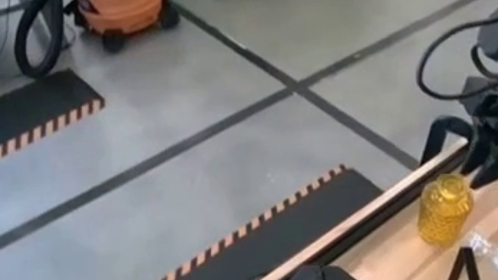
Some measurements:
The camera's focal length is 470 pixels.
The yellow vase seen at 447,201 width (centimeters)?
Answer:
6.8 centimeters.
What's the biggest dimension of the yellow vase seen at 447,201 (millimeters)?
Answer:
109 millimeters.
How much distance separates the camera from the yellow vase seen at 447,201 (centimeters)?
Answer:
64.6 centimeters.
